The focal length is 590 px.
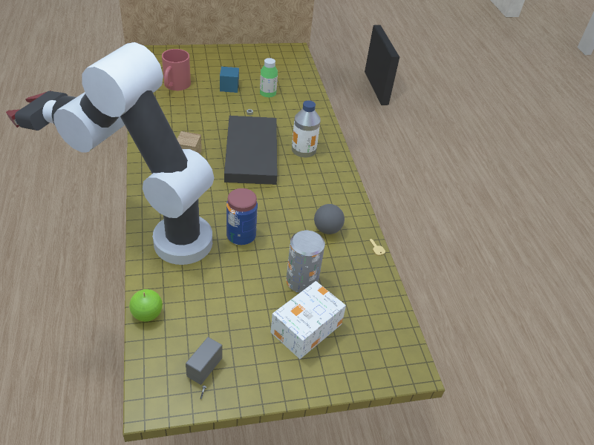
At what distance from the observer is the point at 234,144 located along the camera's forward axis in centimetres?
145.4

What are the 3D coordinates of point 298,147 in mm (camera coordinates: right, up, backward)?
(5, 187, -1473)

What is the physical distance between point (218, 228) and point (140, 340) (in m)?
0.315

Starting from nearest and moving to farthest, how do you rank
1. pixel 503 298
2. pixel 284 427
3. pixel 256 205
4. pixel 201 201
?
pixel 256 205, pixel 201 201, pixel 284 427, pixel 503 298

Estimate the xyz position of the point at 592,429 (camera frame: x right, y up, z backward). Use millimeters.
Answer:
(881, -619, -1756)

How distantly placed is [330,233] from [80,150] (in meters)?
0.537

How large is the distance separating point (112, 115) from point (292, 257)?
414 mm

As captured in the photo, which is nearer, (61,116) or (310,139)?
(61,116)

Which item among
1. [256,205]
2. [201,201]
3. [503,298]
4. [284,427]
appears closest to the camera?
[256,205]

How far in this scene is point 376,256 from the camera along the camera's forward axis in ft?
4.171

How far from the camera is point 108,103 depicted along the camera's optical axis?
1.002m

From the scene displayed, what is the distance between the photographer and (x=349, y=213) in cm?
135.9

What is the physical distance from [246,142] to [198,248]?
1.230ft

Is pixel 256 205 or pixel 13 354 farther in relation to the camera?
pixel 13 354

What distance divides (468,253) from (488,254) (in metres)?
0.077

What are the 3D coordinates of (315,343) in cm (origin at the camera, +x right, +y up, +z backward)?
(3.5, -22.3, -108.8)

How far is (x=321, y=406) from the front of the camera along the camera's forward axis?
3.326ft

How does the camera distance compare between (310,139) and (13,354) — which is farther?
(13,354)

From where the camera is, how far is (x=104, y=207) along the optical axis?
2237mm

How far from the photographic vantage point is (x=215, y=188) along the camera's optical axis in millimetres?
1381

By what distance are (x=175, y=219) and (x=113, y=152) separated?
1452mm

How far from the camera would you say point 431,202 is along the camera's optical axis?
2.417 m

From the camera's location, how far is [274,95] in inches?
65.85
